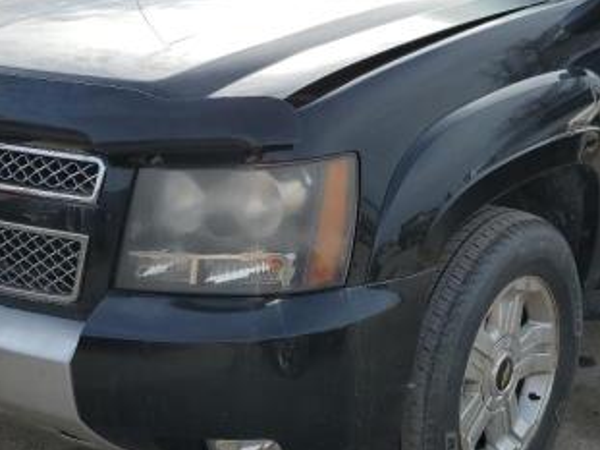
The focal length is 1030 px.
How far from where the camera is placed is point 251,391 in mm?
2068

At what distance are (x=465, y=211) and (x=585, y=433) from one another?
126 centimetres

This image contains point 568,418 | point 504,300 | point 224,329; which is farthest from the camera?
point 568,418

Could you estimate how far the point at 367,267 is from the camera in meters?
2.12

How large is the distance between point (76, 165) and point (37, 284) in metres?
0.29

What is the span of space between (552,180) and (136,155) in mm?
1261

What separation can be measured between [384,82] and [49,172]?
0.73 metres

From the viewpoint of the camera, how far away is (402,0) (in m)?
2.73

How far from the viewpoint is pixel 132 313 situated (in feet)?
6.92

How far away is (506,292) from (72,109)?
117 centimetres

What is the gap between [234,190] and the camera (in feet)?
6.78

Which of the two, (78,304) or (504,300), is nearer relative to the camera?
(78,304)

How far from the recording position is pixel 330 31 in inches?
95.1

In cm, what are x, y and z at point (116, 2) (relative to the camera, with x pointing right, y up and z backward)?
(-51, 62, -289)

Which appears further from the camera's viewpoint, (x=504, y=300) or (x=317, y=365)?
(x=504, y=300)

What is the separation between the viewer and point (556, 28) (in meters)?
2.68

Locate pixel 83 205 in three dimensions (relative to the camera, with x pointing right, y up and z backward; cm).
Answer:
(-44, 4, -211)

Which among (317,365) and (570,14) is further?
(570,14)

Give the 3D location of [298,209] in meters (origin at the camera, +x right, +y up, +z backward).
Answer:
(0.00, 0.03, -2.07)

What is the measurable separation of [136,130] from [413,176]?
0.59 metres

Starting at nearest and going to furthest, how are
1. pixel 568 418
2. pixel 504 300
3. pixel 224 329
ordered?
pixel 224 329
pixel 504 300
pixel 568 418

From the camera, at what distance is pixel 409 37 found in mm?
2367

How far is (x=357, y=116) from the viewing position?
2103 millimetres
